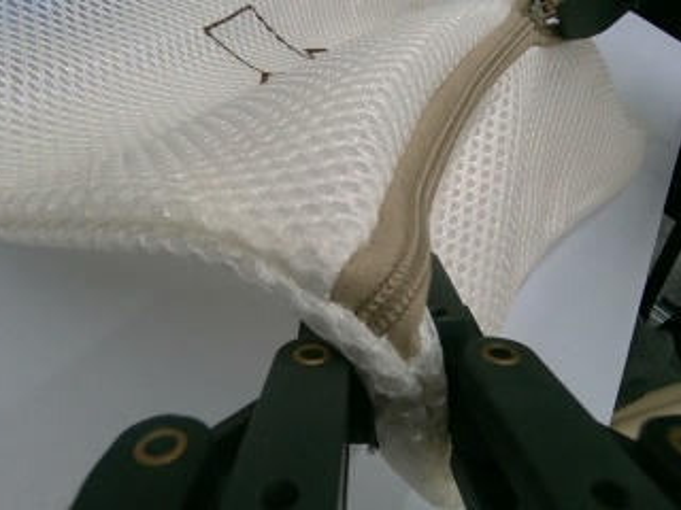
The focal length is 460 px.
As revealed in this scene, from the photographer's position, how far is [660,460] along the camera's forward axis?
56 millimetres

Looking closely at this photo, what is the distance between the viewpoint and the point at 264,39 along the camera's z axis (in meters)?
0.234

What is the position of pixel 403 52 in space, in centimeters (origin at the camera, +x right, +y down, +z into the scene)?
(1.7, -5.6, 12.7)

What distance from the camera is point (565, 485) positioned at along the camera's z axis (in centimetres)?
4.9

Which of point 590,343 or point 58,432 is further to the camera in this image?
point 590,343

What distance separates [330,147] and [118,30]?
0.516ft

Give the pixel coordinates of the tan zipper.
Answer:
(413, 188)

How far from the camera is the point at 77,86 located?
0.566 feet

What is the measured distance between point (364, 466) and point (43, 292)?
11.1cm

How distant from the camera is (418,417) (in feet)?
0.254

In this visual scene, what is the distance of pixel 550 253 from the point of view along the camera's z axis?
21.7 centimetres

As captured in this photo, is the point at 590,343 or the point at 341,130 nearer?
the point at 341,130

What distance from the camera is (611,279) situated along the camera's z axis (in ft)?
0.732

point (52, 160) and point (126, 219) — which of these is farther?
point (52, 160)

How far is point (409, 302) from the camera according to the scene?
81 mm

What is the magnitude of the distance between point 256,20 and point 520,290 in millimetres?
188

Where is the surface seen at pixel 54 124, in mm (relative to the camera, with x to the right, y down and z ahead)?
(-102, -46, 160)

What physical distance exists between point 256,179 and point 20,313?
9.6 cm
